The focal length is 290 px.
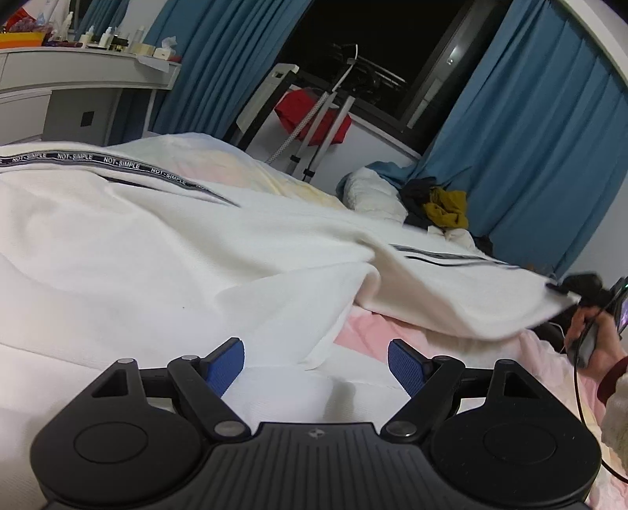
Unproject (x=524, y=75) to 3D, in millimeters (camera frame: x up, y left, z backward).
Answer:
(1213, -1223, -1162)

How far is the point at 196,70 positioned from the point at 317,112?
911 millimetres

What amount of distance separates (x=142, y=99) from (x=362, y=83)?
1.501 meters

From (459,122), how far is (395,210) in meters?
0.688

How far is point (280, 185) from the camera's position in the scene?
22.89 inches

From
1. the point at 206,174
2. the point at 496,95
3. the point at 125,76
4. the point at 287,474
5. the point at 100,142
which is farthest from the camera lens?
the point at 100,142

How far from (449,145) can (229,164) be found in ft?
4.457

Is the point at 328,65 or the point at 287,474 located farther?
the point at 328,65

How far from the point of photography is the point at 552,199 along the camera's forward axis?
1500 mm

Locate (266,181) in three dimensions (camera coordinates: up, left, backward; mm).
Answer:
(186, 109, -561)

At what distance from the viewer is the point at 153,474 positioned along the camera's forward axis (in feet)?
0.146

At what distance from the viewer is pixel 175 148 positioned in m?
0.483

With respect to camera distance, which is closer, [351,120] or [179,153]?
[179,153]

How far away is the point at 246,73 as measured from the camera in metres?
1.432

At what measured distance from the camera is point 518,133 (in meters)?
1.345

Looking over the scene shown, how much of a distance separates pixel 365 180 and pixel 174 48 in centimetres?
159.1

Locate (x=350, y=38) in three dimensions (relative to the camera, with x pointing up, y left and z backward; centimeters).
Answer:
(153.4, -18.4, -145.5)

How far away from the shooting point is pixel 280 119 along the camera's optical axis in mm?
1419

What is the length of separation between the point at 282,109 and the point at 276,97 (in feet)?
1.023

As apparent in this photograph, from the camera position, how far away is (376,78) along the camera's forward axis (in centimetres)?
105.7

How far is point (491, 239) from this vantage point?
1.693 meters

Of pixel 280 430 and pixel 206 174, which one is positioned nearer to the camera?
pixel 280 430

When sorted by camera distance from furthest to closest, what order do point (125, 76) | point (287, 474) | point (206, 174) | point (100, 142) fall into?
point (100, 142) > point (125, 76) > point (206, 174) > point (287, 474)
